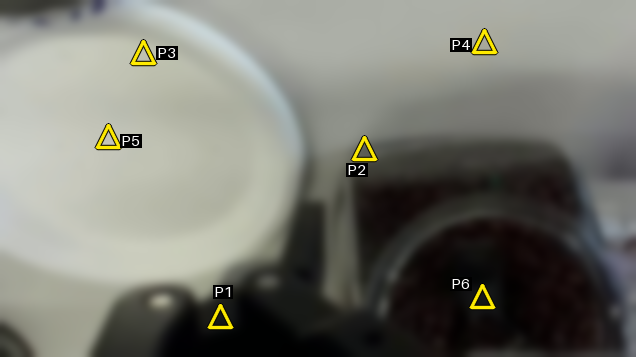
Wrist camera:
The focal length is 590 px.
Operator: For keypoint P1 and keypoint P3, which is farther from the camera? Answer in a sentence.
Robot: Of the pair keypoint P1 and keypoint P3, the one farther out is keypoint P3.
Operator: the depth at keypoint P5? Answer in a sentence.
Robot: By my estimate, keypoint P5 is 14.9 inches from the camera.
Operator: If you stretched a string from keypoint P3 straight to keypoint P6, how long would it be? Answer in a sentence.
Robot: The real-world distance between keypoint P3 and keypoint P6 is approximately 8.9 inches.
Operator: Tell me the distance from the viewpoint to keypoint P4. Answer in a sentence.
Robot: The distance between the lens and keypoint P4 is 13.4 inches.
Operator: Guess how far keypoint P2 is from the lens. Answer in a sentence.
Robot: Along the camera's viewing axis, keypoint P2 is 15.4 inches out.
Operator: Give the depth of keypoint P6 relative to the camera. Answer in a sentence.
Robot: In camera coordinates, keypoint P6 has a depth of 11.6 inches.
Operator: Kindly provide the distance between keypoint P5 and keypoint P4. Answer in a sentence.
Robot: A straight line from keypoint P5 to keypoint P4 would be 9.3 inches long.
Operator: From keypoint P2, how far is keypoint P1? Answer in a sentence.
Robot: distance from keypoint P2 to keypoint P1 is roughly 11.2 inches
